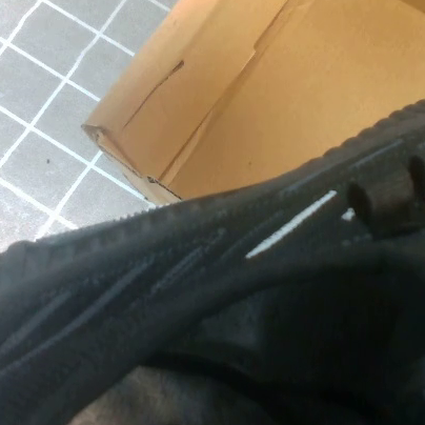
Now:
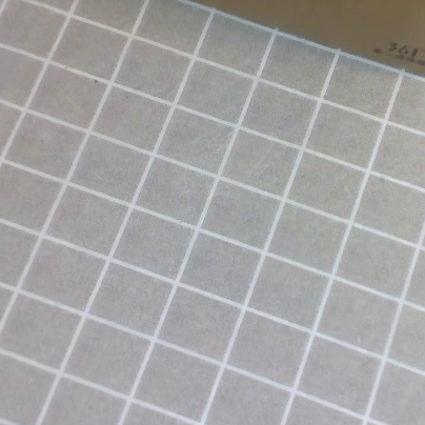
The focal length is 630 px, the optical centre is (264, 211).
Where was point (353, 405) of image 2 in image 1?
out of view
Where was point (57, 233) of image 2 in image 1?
out of view
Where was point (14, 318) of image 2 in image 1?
out of view
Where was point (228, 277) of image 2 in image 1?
out of view
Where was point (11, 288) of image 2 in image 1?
out of view
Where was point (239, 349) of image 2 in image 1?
out of view
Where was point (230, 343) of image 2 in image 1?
out of view
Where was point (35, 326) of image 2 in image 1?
out of view
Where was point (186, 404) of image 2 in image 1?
out of view
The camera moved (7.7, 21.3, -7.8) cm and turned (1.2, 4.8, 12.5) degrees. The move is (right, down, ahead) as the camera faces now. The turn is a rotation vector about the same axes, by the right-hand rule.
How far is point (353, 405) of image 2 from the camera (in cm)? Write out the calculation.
Same point in image 1: out of view, so can't triangulate
Depth by eye ≈ 40.8 cm
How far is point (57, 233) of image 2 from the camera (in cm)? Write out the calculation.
Same point in image 1: out of view, so can't triangulate
Depth by eye ≈ 43.3 cm
